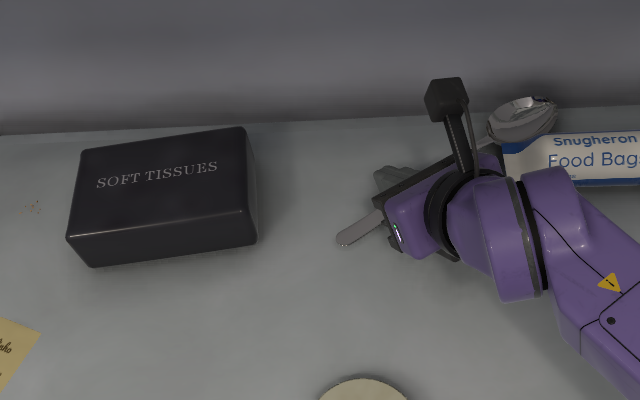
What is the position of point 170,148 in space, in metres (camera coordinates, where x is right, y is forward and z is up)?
(-0.145, 0.577, 0.050)

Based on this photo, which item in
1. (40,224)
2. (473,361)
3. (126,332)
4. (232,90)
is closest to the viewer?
(473,361)

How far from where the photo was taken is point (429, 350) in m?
0.492

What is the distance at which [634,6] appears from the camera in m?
0.559

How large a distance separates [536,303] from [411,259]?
4.43 inches

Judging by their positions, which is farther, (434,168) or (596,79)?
(596,79)

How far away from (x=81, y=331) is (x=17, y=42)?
313mm

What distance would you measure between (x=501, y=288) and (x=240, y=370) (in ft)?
0.796

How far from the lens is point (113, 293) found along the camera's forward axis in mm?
557

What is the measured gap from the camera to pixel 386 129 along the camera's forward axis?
2.105 feet

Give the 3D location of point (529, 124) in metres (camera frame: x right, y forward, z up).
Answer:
(0.218, 0.618, 0.078)

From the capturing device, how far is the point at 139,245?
1.781 feet

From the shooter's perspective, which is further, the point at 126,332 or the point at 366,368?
the point at 126,332

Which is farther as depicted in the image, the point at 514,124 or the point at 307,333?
the point at 514,124

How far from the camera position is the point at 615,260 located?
0.330 meters

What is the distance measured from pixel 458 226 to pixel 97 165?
1.167 feet

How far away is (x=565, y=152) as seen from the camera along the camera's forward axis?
53.4cm

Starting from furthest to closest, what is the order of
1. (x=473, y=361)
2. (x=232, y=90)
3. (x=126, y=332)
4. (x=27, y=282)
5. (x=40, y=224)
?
(x=232, y=90) → (x=40, y=224) → (x=27, y=282) → (x=126, y=332) → (x=473, y=361)

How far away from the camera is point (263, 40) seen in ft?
1.995

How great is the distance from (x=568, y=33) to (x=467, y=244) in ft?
0.996

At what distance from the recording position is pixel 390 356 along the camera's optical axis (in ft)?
1.615

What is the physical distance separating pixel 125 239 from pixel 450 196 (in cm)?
29.1

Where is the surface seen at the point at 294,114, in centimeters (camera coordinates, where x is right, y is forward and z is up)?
(-3.0, 69.3, 10.0)
